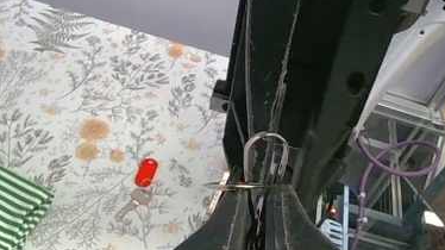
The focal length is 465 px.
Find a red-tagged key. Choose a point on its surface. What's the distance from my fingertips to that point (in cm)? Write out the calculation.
Where the fingertips would meet: pixel (255, 192), depth ≈ 14.9 cm
Red-tagged key: pixel (143, 178), depth ≈ 61.1 cm
Ahead = object depth - fingertip depth = 61.1 - 14.9 = 46.2 cm
Right of the fingertips ≈ -16.0 cm
Down from the fingertips ≈ 3.8 cm
Total distance = √(ahead² + right² + down²) = √(46.2² + (-16.0)² + 3.8²) = 49.0 cm
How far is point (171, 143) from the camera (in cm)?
66.6
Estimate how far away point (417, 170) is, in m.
0.767
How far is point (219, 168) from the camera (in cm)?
65.8
